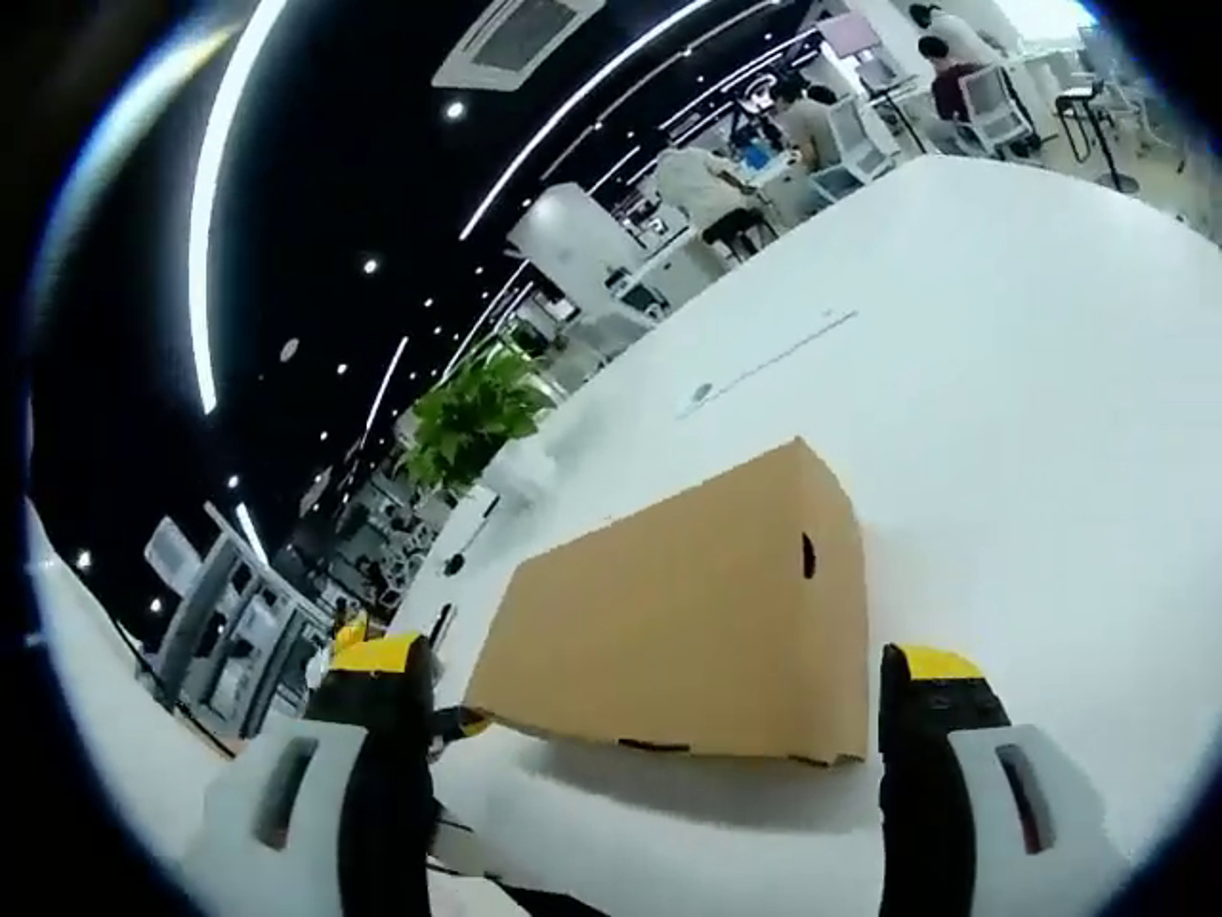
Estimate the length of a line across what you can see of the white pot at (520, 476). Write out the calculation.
Real size ≈ 13.9 cm
Opposite edges: (504, 499), (539, 446)
Size in pixels = sqrt((539 - 504)^2 + (499 - 446)^2) = 64 px
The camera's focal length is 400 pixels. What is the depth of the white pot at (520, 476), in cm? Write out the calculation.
Depth = focal length * real size / size in pixels = 400 * 13.9 / 64 = 86.9 cm
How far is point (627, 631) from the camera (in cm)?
19.4
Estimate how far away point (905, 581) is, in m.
0.19
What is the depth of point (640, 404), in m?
0.75
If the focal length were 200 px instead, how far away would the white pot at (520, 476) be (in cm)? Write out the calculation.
Depth = focal length * real size / size in pixels = 200 * 13.9 / 64 = 43.4 cm
